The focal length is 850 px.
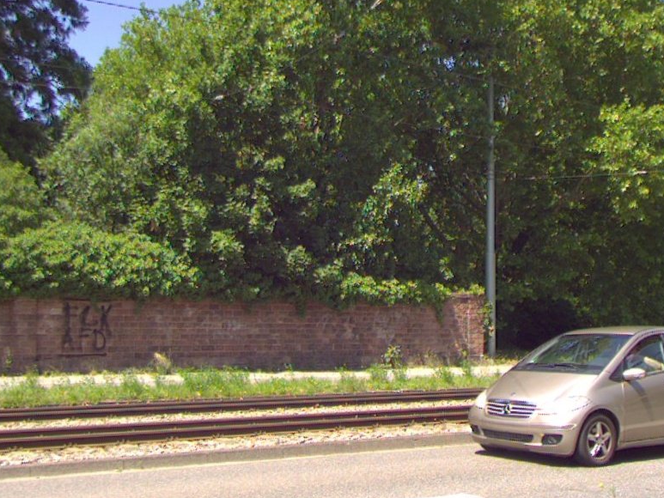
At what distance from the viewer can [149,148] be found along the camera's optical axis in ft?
81.1

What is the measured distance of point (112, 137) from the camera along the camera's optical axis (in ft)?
81.7

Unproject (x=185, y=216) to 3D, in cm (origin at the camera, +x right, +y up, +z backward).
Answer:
(-402, 83, -2296)

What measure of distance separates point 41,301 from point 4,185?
3043mm

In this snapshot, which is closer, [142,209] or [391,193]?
[142,209]

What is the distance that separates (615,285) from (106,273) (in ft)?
76.2

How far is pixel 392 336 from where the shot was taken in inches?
1062

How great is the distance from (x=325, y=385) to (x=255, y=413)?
6086mm

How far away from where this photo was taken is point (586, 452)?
9.97m

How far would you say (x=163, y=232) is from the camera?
23.2 m

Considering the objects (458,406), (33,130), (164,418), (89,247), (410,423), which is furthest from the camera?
(33,130)

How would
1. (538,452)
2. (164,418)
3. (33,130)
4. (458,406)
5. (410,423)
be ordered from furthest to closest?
(33,130) → (458,406) → (410,423) → (164,418) → (538,452)

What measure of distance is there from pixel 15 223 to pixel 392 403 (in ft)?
39.3

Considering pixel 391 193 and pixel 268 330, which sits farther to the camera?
pixel 391 193

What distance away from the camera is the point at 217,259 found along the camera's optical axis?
926 inches

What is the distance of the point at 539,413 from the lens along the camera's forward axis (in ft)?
35.2

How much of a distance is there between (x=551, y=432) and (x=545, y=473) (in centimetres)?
230

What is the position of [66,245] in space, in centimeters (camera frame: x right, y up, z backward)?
(-677, 6, -2137)

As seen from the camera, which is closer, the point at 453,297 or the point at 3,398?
the point at 3,398

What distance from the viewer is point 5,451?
344 inches

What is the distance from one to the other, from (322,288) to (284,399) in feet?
33.9

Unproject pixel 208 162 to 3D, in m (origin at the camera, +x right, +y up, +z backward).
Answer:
(-3.47, 2.29, -23.68)

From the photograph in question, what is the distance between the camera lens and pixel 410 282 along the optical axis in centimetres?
2701
